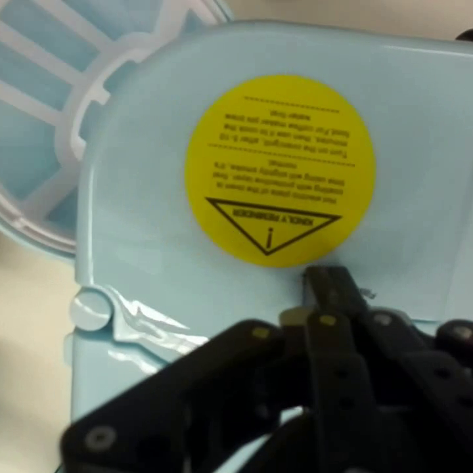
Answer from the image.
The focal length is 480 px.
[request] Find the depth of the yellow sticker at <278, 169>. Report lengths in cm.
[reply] The camera is 16.4 cm from the yellow sticker at <278, 169>.
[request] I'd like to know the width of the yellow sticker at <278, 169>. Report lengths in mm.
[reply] Looks like 65 mm.
